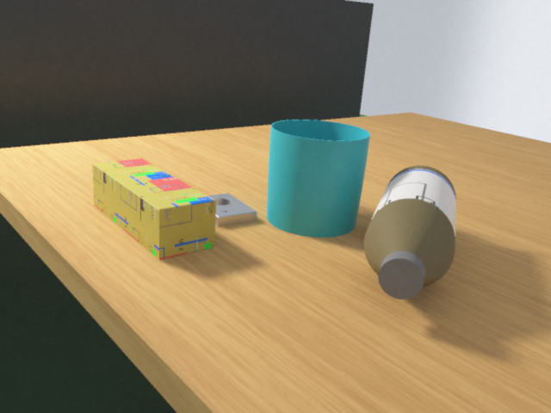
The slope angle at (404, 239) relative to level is 31°.
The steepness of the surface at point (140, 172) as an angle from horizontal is 0°.
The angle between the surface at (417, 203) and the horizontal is 2°.
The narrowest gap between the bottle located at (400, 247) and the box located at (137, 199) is 5.0 in.
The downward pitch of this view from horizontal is 20°.
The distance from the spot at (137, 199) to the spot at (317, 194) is 6.2 in.
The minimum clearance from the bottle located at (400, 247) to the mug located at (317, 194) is 0.8 in.
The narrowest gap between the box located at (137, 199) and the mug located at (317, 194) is 2.9 in.
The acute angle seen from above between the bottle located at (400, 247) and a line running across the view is 72°.
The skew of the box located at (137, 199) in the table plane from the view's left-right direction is 52°.
